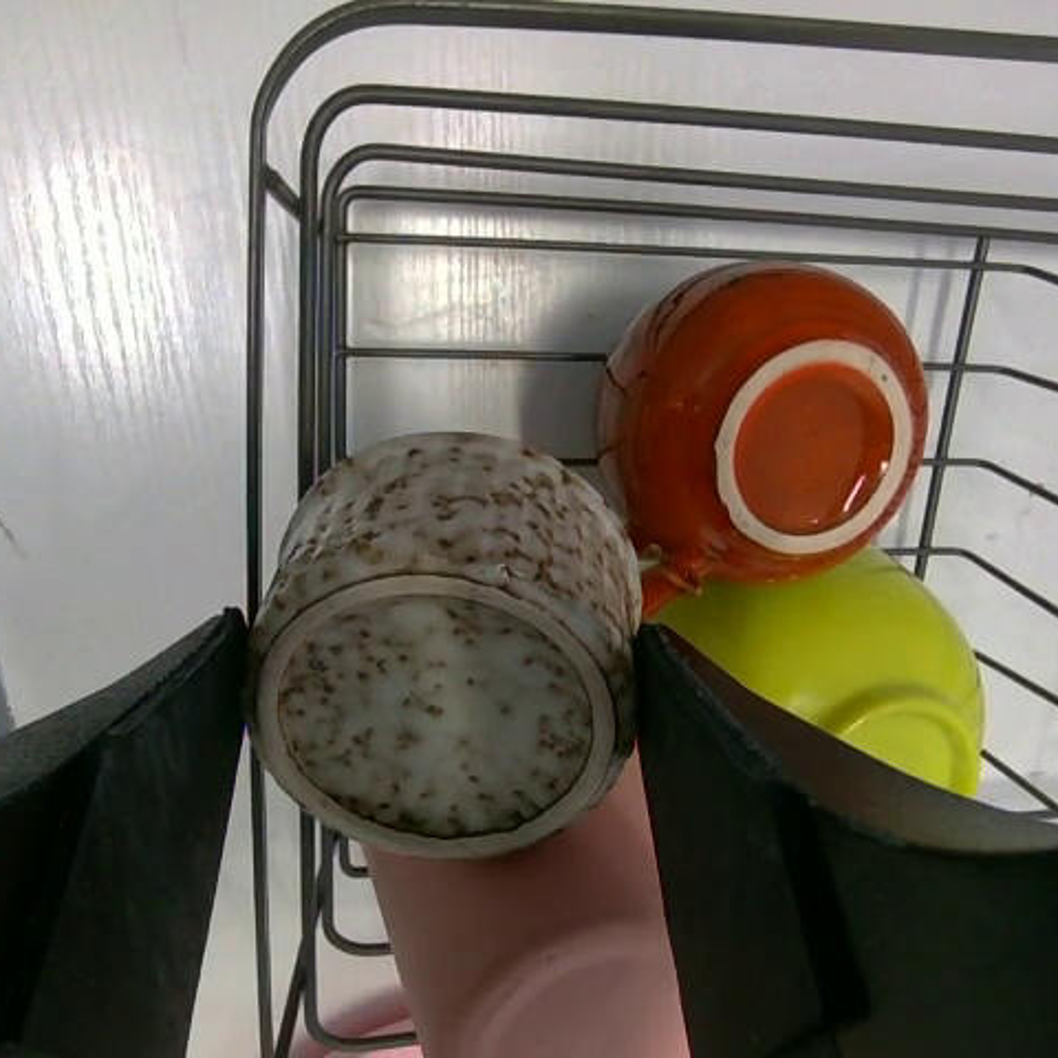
Pushing the speckled grey cup at x=441, y=688 to the red mug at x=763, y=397 moves it, in depth from the camera, farther
For the red mug versus the speckled grey cup at x=441, y=688 in the camera frame, the vertical direction is up.
to get centred horizontally in the frame, the red mug needs to go left.
For the pink cup at x=534, y=948 to end up where the speckled grey cup at x=441, y=688 is, the camera-frame move is 1.5cm left, 4.5cm up and 1.2cm back.
